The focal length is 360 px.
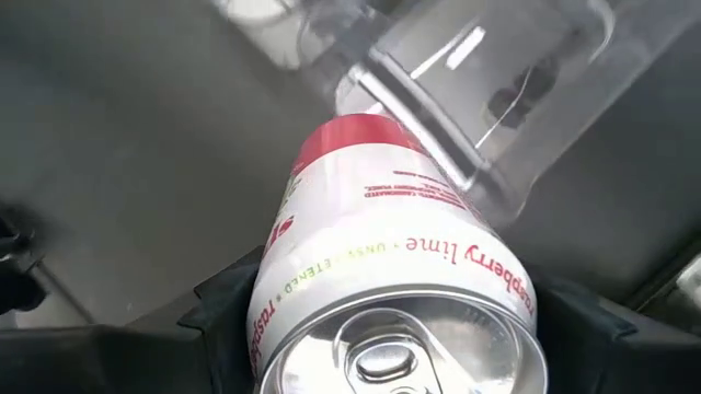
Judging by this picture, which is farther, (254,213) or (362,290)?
(254,213)

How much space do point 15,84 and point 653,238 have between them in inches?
23.16

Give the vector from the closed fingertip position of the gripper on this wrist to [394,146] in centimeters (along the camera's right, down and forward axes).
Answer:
(0.4, -3.6, 0.8)

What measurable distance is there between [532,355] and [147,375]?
7.0cm

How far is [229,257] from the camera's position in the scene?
12.72 inches

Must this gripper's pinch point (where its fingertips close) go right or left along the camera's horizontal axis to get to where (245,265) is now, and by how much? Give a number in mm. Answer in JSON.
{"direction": "left", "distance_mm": 37}

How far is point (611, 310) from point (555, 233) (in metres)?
0.277

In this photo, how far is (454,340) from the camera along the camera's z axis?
0.080 meters

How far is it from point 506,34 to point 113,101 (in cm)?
35.9

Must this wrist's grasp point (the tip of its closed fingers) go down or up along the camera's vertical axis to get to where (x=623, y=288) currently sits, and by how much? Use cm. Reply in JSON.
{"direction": "down", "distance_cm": 6.1}

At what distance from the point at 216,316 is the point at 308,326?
0.018 metres

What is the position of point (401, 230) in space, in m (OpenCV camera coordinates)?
(0.011, 0.007, 0.077)

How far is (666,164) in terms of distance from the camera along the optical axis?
31.0 cm

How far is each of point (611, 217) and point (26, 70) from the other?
54.2 centimetres

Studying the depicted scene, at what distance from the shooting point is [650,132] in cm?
31.1

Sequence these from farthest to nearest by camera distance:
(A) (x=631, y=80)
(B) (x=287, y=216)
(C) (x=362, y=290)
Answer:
(A) (x=631, y=80)
(B) (x=287, y=216)
(C) (x=362, y=290)

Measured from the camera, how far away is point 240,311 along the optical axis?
0.073 m

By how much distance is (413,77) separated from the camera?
1.035ft

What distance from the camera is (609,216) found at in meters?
0.311

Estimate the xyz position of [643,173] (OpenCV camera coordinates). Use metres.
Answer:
(0.257, -0.022, 0.310)

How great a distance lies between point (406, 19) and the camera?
317mm

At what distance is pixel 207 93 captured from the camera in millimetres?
318

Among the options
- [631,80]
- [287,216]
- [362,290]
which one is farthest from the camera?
[631,80]

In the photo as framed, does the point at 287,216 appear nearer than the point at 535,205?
Yes

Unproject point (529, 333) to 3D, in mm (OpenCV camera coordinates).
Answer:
(36, 27, 71)

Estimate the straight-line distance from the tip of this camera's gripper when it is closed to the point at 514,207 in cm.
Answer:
24.3

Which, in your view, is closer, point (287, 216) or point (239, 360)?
point (239, 360)
